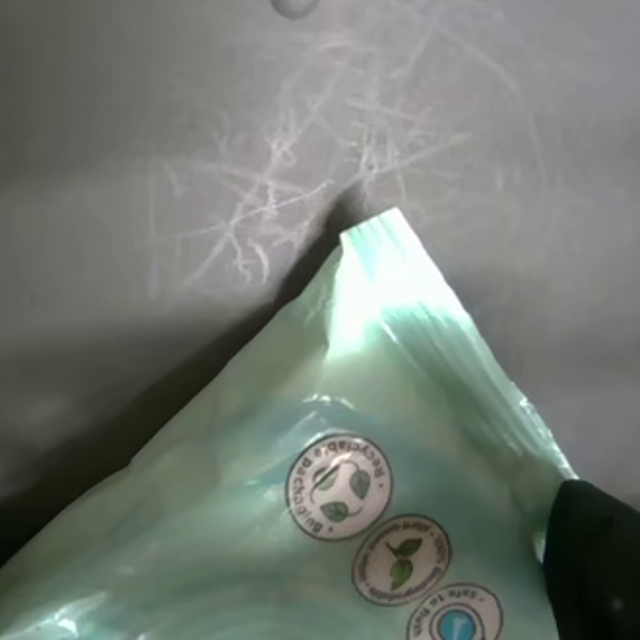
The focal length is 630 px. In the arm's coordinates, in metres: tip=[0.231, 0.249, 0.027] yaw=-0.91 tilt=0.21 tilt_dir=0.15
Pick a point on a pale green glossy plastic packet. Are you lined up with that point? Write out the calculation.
Pale green glossy plastic packet: pixel (324, 512)
Where the gripper would land: (223, 516)
Offset right in the image ~ 0.013 m
Offset up in the image ~ 0.008 m
Image right, in the arm's axes = (cos(yaw), sin(yaw)) = (cos(-0.91), sin(-0.91)) = (0.614, -0.790)
Image up, in the arm's axes = (-sin(yaw), cos(yaw)) = (0.790, 0.614)
Move = offset right * image right + offset up * image up = 0.013 * (0.614, -0.790) + 0.008 * (0.790, 0.614) = (0.014, -0.005) m
Target = tip + move = (0.231, 0.249) + (0.014, -0.005) = (0.245, 0.244) m
Length of the move = sqrt(0.014**2 + (-0.005)**2) = 0.015 m
Lined up (within 0.02 m)? 0.015 < 0.02, so yes
